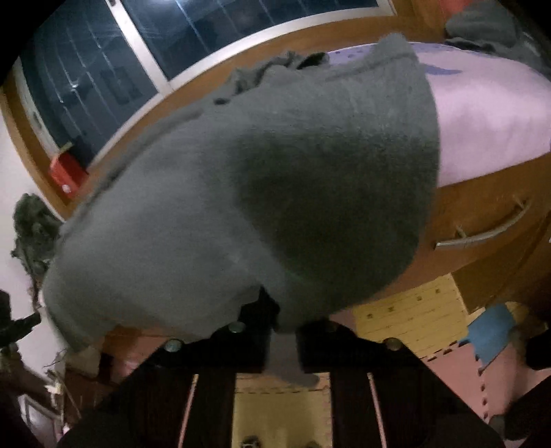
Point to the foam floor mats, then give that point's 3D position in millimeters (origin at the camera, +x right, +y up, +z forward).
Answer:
(406, 316), at (476, -317, 642)

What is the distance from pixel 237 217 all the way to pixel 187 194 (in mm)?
30

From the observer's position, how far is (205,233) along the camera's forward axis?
0.10m

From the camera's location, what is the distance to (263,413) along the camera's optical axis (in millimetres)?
583

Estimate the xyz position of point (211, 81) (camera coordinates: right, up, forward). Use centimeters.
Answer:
(-15.2, 33.9, 36.8)

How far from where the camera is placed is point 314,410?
0.54 m

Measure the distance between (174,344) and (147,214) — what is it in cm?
7.2

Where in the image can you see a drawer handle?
[482, 234]

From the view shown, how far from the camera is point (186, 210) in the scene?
10.1 centimetres

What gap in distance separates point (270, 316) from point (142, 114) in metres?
0.74

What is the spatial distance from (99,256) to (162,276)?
5.7 cm

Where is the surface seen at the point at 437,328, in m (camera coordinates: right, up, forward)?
(0.570, -0.346, 0.544)

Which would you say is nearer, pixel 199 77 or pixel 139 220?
pixel 139 220

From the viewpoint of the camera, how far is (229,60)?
0.34m

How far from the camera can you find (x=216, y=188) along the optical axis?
0.324 ft

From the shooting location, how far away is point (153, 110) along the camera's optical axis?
400 mm

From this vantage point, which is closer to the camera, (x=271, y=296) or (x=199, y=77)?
(x=271, y=296)

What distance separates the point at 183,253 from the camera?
0.341 ft
